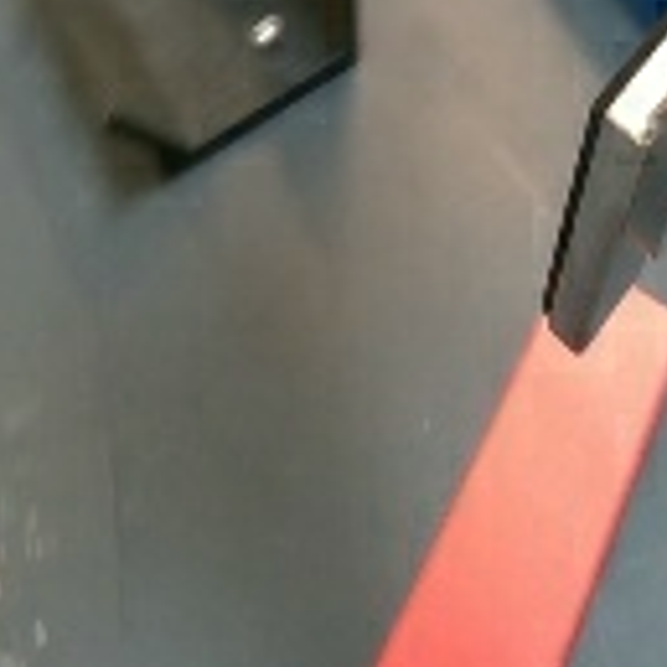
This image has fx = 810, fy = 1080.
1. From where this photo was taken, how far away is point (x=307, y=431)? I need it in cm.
About 26.2 cm
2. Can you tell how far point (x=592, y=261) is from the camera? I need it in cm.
About 12.3 cm
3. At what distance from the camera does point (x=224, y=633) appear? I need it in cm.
About 23.7 cm
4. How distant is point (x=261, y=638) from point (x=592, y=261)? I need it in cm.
About 14.8 cm
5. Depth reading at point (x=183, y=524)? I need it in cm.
About 25.1 cm
